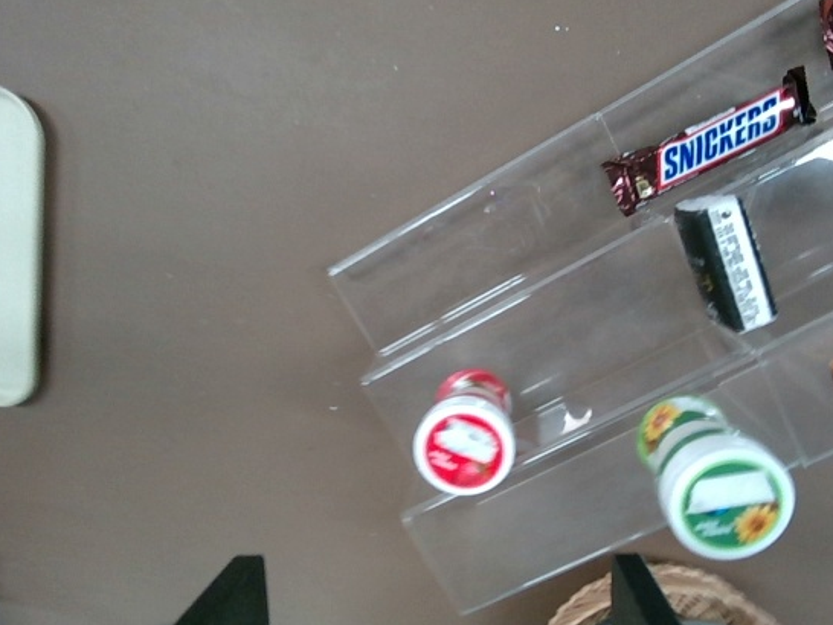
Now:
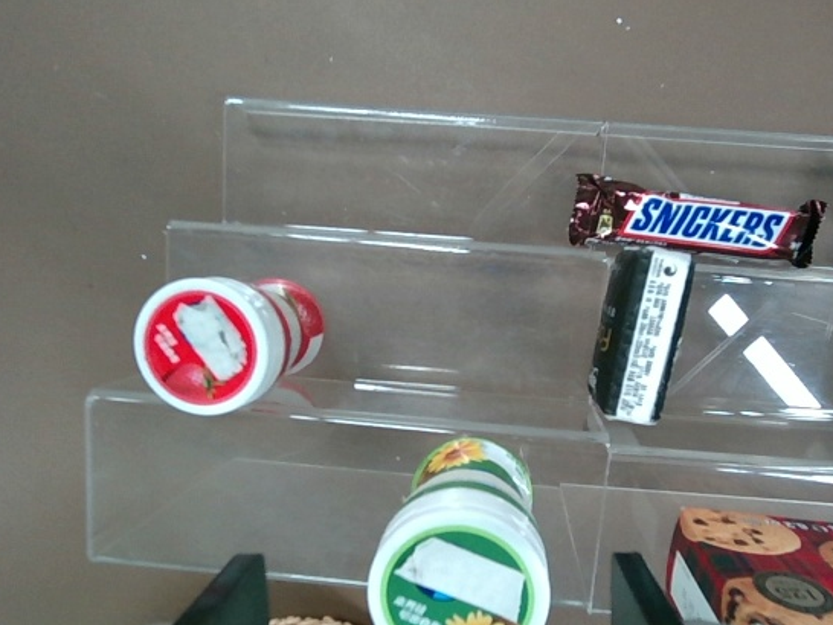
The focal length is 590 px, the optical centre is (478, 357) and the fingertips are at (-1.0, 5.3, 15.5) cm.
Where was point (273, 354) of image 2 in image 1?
[508, 427]
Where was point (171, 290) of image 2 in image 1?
[425, 428]
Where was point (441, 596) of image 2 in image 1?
[721, 511]
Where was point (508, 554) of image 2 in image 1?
[745, 465]
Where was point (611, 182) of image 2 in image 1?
[629, 155]
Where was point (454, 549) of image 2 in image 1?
[713, 480]
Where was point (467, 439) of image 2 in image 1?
[658, 405]
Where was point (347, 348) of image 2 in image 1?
[522, 389]
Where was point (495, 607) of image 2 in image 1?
[757, 499]
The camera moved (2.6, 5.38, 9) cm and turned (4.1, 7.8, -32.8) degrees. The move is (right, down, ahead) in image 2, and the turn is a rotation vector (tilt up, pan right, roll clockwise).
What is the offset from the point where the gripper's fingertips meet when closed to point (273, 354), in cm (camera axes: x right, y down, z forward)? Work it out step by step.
Match in image 1: (508, 427)
Lens distortion: small
With the camera's turn undone = (508, 427) rotated by (-4.1, -7.8, 32.8) degrees = (376, 451)
Shift in x = 376 - 273 = 103 px
Pixels from centre = 376 - 478 = -102 px
Depth = (focal length · move right - pixels from centre · move ahead) / shift = (590 · 2.6 - (-102) · 9) / 103 = (1534 - (-918)) / 103 = 2452 / 103 = 23.8 cm
Right of the camera = (x - centre x) · depth / focal length = (273 - 478) · 23.8 / 590 = -8.3 cm
Down from the camera = (y - centre y) · depth / focal length = (354 - 357) · 23.8 / 590 = -0.1 cm
From the fingertips = (right, down, depth) - fingertips = (-8.3, -0.1, 23.8) - (-1.0, 5.3, 15.5) = (-7.3, -5.4, 8.3) cm
Between the fingers? no
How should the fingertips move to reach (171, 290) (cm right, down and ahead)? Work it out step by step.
Match in image 1: (425, 428)
Lens distortion: small
With the camera's turn undone = (425, 428) rotated by (-4.1, -7.8, 32.8) degrees = (303, 407)
Shift in x = 303 - 171 = 132 px
Pixels from centre = 303 - 478 = -175 px
Depth = (focal length · move right - pixels from centre · move ahead) / shift = (590 · 2.6 - (-175) · 9) / 132 = (1534 - (-1575)) / 132 = 3109 / 132 = 23.6 cm
Right of the camera = (x - centre x) · depth / focal length = (171 - 478) · 23.6 / 590 = -12.3 cm
Down from the camera = (y - centre y) · depth / focal length = (290 - 357) · 23.6 / 590 = -2.7 cm
From the fingertips = (right, down, depth) - fingertips = (-12.3, -2.7, 23.6) - (-1.0, 5.3, 15.5) = (-11.3, -8.0, 8.1) cm
Between the fingers? no
